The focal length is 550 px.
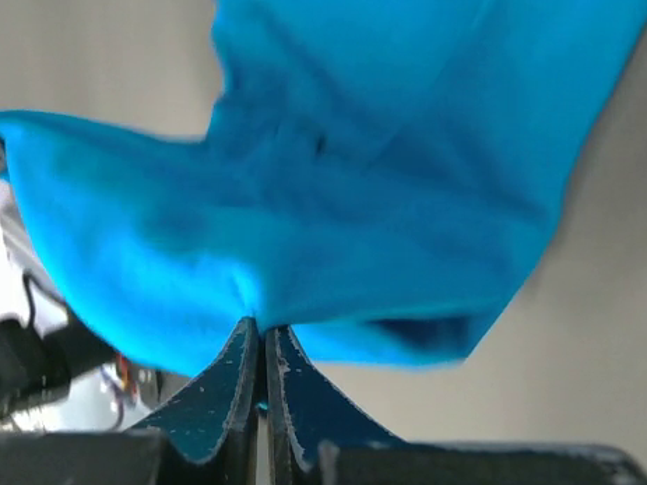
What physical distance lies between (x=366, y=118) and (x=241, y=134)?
2.71 inches

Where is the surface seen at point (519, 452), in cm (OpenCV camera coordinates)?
(1.2, 1.3, 3.4)

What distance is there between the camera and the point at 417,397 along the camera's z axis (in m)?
0.32

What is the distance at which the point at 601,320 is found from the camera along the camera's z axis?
23.7 cm

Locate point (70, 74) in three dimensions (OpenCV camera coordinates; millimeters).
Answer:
(-223, -148, 467)

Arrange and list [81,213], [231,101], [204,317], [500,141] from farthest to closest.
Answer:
[231,101] → [500,141] → [81,213] → [204,317]

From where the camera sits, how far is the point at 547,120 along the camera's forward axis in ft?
0.73

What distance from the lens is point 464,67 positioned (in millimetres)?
236

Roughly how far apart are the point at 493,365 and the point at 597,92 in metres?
0.14

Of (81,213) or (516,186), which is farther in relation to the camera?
(516,186)

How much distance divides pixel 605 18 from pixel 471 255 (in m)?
0.10

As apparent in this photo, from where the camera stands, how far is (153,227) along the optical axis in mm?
192

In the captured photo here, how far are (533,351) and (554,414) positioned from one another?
3.3cm

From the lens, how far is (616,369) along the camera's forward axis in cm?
24.0

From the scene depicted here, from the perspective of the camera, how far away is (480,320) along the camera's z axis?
24.0 centimetres

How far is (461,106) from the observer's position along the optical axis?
0.24 m

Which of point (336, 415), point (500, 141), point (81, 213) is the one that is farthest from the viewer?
point (500, 141)

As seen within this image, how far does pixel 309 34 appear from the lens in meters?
0.27

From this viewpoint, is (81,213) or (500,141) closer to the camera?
(81,213)

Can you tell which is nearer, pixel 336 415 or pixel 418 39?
pixel 336 415

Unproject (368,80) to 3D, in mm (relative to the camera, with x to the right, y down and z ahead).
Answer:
(21, -78, 266)

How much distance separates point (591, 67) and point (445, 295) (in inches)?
3.86
